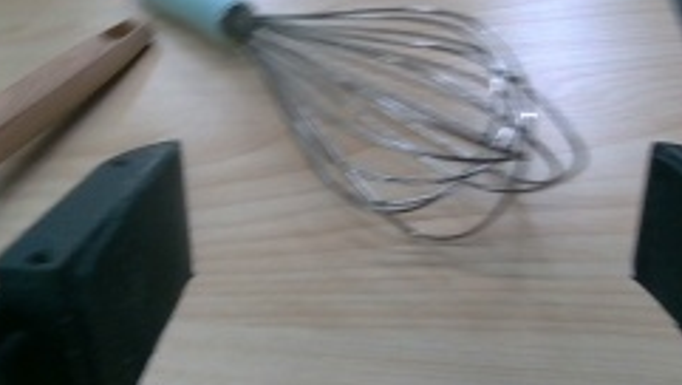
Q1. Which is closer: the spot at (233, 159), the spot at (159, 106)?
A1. the spot at (233, 159)

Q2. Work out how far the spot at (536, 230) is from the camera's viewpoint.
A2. 6.8 inches

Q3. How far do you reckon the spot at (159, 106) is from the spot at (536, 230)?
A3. 6.5 inches

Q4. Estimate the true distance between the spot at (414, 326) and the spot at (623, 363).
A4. 2.0 inches

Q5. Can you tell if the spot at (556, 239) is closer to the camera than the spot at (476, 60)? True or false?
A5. true

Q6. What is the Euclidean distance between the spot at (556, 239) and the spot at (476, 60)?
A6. 3.8 inches

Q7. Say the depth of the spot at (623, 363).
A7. 5.5 inches

